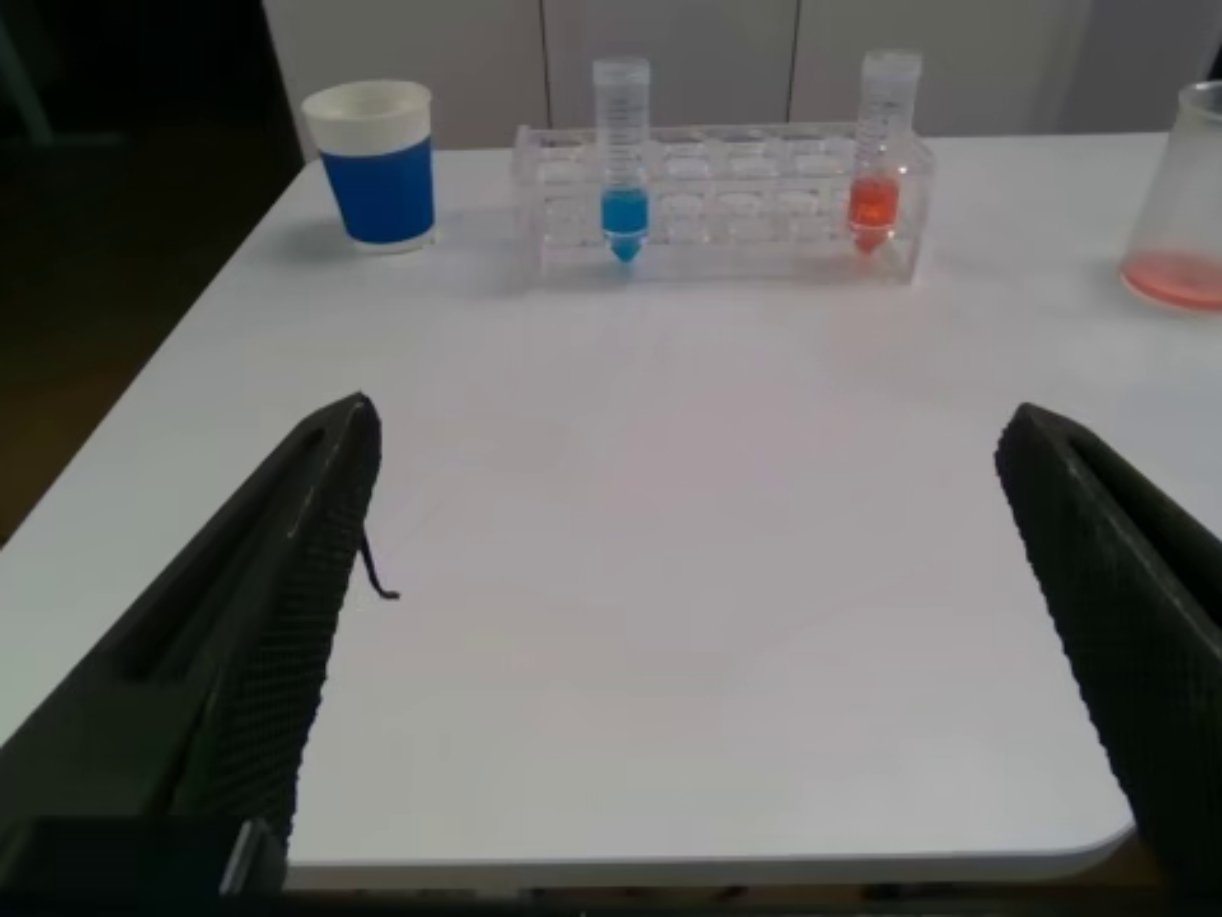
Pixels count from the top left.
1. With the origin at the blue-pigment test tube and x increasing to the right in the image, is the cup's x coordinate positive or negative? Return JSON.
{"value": "negative"}
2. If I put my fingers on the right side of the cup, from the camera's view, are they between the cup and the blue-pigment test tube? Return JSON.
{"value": "yes"}
